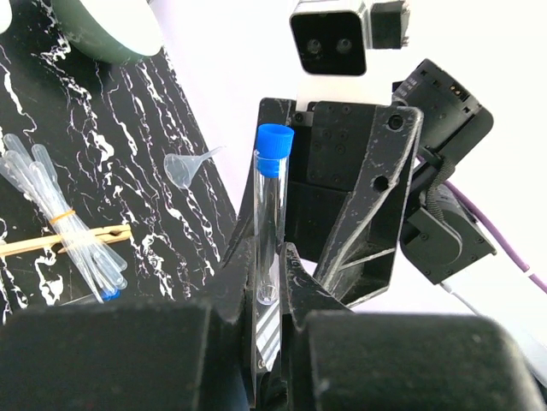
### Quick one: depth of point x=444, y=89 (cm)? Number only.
22.4

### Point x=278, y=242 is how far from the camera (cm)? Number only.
13.8

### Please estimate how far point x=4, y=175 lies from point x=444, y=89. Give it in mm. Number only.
390

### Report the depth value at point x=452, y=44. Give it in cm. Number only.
55.3

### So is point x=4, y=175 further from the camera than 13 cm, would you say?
Yes

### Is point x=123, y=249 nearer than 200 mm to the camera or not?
No

